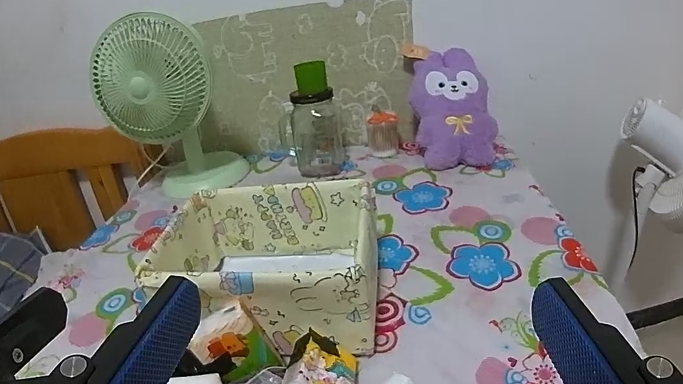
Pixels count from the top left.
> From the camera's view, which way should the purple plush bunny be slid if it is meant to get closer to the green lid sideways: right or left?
left
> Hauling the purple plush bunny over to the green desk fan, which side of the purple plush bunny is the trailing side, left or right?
right
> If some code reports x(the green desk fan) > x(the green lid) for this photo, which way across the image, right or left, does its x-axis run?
left
